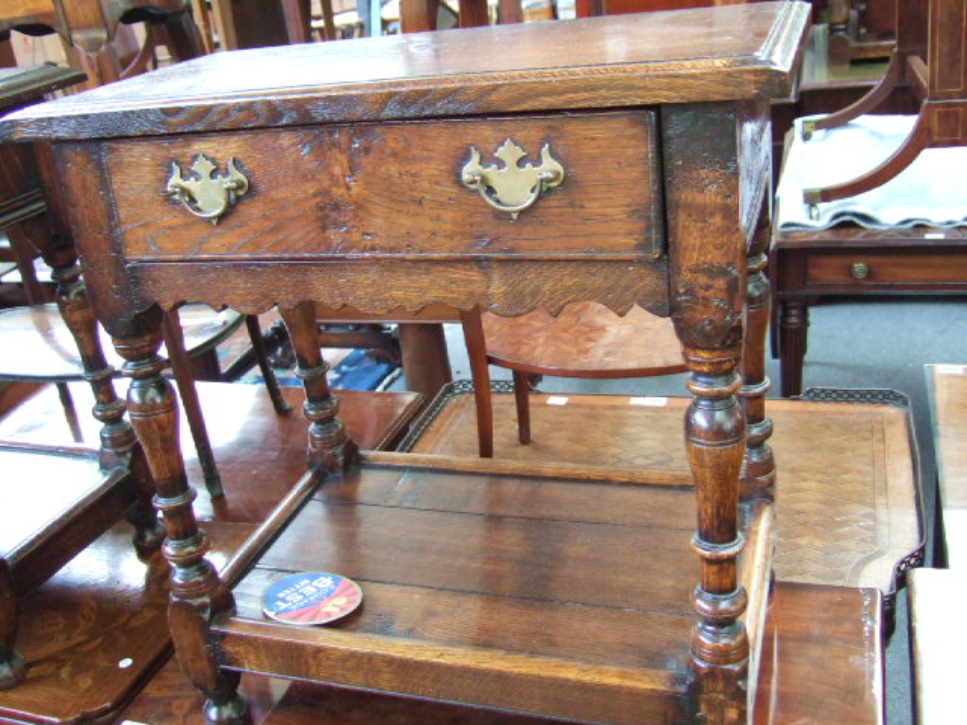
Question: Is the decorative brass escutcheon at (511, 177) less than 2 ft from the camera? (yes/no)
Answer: no

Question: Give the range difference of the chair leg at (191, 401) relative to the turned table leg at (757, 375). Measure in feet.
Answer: approx. 1.2 ft

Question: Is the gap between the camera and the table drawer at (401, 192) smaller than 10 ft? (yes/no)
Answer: yes

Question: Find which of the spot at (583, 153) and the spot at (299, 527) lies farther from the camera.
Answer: the spot at (299, 527)

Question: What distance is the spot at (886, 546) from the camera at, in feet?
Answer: approx. 6.5 ft

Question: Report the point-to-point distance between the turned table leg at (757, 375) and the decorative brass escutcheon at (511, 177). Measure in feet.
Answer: approx. 1.6 ft

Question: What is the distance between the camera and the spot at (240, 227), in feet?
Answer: approx. 4.7 ft

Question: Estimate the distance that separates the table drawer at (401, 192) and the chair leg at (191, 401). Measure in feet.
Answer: approx. 2.5 ft

